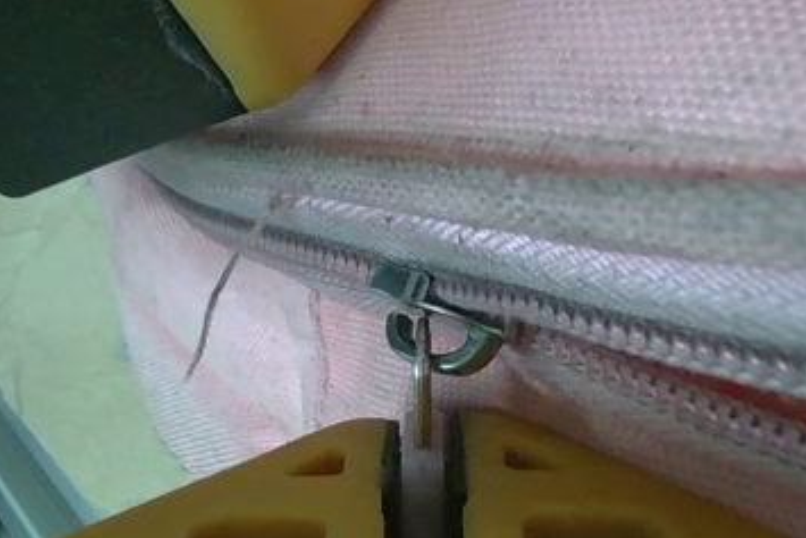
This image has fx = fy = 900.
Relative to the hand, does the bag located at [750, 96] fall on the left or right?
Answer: Confirmed: right.
